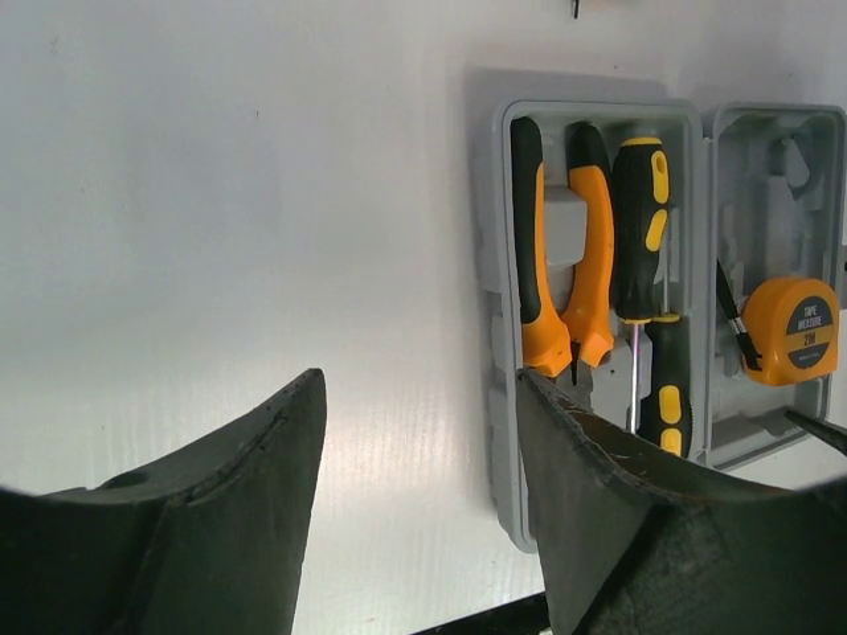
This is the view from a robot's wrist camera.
Laying a cloth over one half of the frame, left or right, which half leaves the part of the case at pixel (757,168) covered? Answer in JSON.
=> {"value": "right"}
If the tape measure gets towed away from the middle of the image, which side goes first, right or left? Answer in JSON.
=> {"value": "right"}
